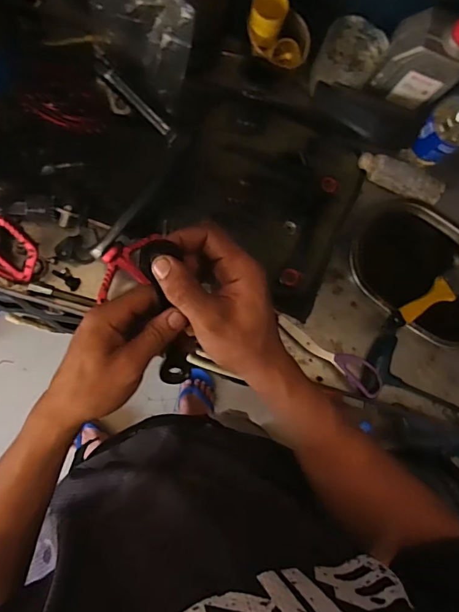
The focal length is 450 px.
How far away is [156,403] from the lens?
138.2 centimetres

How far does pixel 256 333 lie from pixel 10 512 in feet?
0.76

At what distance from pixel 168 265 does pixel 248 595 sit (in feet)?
0.69

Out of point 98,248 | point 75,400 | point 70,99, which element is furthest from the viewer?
point 70,99

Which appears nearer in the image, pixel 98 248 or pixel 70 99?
pixel 98 248

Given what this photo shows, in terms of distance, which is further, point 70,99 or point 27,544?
point 70,99

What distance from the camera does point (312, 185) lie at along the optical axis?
606 millimetres

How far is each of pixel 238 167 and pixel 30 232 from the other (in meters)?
0.28

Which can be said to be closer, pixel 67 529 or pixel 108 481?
pixel 67 529

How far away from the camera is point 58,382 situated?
34.6 cm

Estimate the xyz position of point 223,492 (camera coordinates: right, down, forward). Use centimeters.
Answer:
(-0.6, 15.5, 37.1)

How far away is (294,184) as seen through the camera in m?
0.60

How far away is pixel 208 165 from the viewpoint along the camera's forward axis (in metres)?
0.58

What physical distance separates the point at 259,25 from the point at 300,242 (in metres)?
0.25

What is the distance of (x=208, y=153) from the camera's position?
0.58 metres

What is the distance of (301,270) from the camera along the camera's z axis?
0.59 meters

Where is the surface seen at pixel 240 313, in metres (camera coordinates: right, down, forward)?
(0.008, 0.005, 0.335)

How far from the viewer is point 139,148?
553 millimetres

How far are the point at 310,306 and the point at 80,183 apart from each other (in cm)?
32.5

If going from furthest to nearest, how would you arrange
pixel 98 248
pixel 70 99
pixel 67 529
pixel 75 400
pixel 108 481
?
pixel 70 99 → pixel 98 248 → pixel 108 481 → pixel 67 529 → pixel 75 400

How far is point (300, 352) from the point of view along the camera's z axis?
0.59 m

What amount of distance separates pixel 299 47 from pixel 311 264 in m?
0.26

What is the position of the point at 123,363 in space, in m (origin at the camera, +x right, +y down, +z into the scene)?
(-0.082, 0.045, 0.344)
